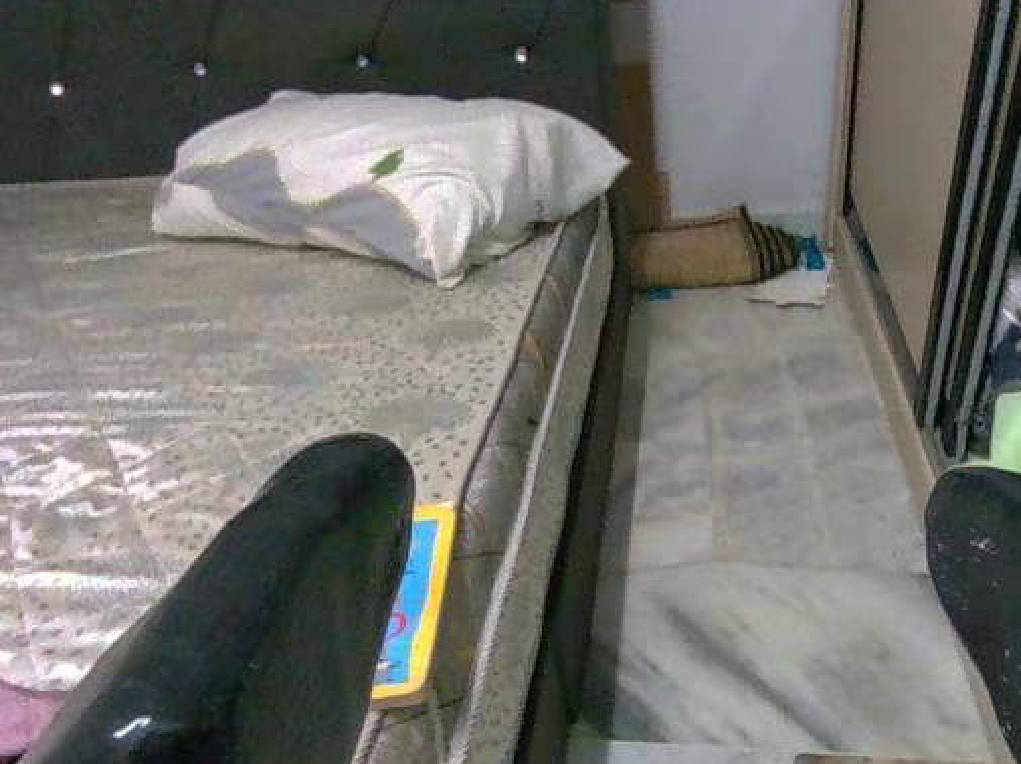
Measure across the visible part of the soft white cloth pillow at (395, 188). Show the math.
Actual size ≈ 64.1 cm
Edges: (168, 177), (592, 199)
Apparent size = sqrt((592 - 168)^2 + (199 - 177)^2) = 425 px
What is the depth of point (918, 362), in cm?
128.8
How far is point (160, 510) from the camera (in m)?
0.718
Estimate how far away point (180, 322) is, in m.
1.024
